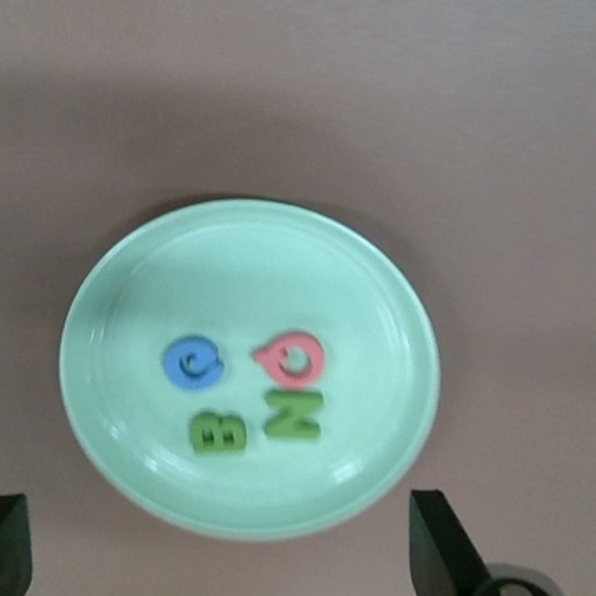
The red round letter at column 292, row 358 has a depth from the camera of 356 millimetres.
To fit around the blue round letter at column 195, row 360, the fingers should spread 32 millimetres.
The blue round letter at column 195, row 360 lies at roughly 356 millimetres from the camera.
